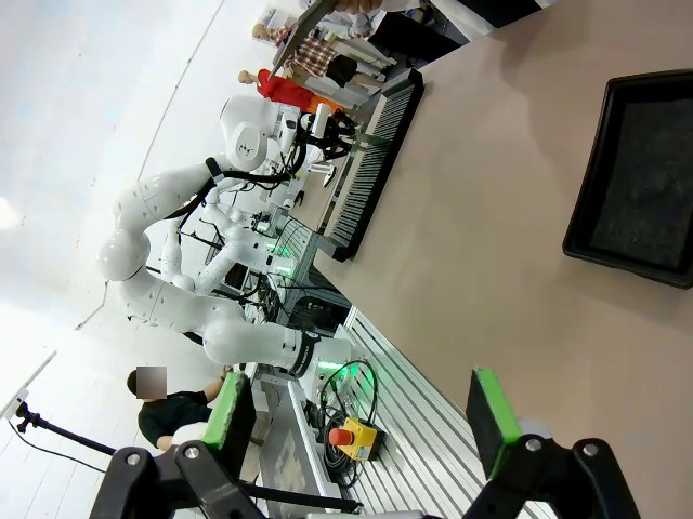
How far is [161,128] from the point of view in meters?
4.594

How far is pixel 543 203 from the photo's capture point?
39.6cm

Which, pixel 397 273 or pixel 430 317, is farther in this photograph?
pixel 397 273

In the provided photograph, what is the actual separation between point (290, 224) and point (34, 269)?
4.513 metres

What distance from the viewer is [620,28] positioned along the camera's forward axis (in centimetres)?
31.7

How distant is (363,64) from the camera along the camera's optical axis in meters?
4.550

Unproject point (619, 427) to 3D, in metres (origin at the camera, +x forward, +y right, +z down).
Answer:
(0.228, 0.207, 0.121)

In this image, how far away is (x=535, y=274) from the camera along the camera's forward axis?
0.376 metres

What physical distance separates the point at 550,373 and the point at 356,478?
2.125 ft

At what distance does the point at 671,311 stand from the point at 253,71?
215.00 inches

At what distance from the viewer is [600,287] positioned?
11.58 inches

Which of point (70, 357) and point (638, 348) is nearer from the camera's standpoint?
point (638, 348)

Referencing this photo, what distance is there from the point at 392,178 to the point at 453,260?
0.359 m

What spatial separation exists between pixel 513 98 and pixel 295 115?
1.648 feet

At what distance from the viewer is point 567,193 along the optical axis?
14.30 inches

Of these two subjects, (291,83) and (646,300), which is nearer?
(646,300)

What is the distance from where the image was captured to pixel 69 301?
458.7cm

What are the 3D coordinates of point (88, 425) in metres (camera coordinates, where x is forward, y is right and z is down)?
(2.768, -2.342, 1.419)

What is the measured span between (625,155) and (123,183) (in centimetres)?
558.8

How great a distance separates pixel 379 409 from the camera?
2.753 feet

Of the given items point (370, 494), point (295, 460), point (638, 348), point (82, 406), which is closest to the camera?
point (638, 348)

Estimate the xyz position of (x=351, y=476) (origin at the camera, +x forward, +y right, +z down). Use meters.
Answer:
(0.833, 0.009, 0.492)

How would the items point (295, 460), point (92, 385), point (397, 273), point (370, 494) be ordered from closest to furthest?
point (397, 273) → point (370, 494) → point (295, 460) → point (92, 385)
